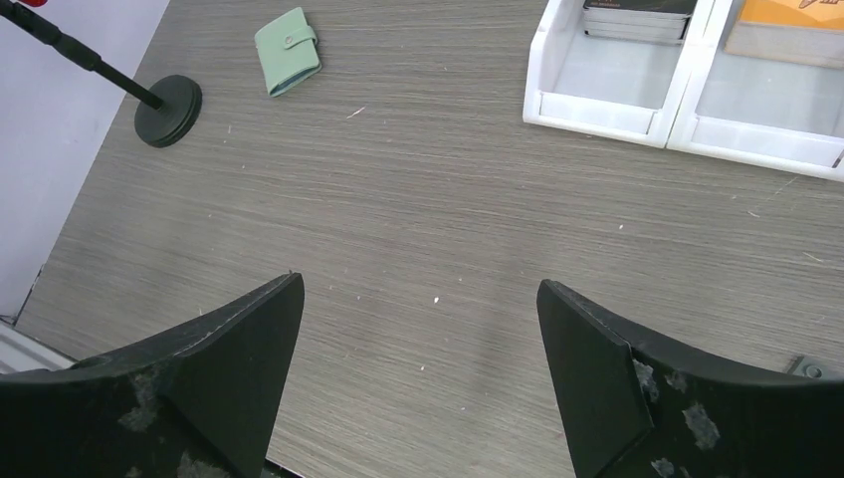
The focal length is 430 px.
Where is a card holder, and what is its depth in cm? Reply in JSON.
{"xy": [286, 39], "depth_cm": 54.3}
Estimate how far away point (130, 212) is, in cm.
57.6
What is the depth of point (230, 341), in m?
0.098
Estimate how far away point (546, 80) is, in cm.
38.3
